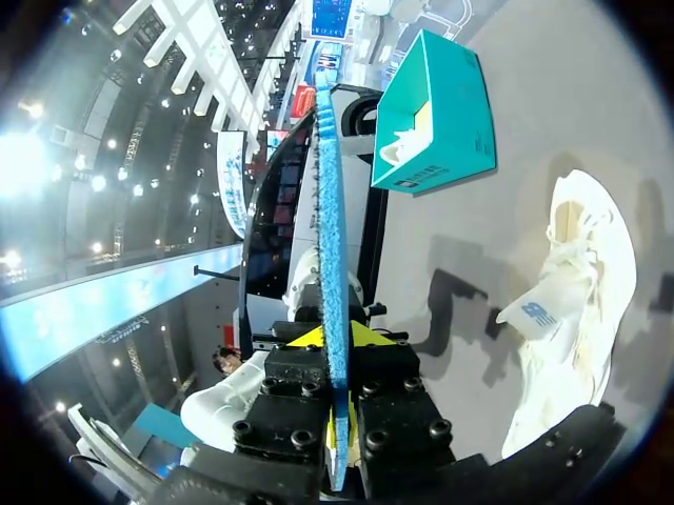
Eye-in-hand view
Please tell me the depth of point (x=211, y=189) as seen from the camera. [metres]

6.273 metres

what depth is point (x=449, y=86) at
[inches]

11.2 inches

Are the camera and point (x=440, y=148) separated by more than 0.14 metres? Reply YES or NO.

YES

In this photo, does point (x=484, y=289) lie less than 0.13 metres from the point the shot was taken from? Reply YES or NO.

NO

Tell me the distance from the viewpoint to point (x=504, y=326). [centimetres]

25.3 centimetres

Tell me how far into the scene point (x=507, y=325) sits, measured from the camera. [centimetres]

24.8 centimetres

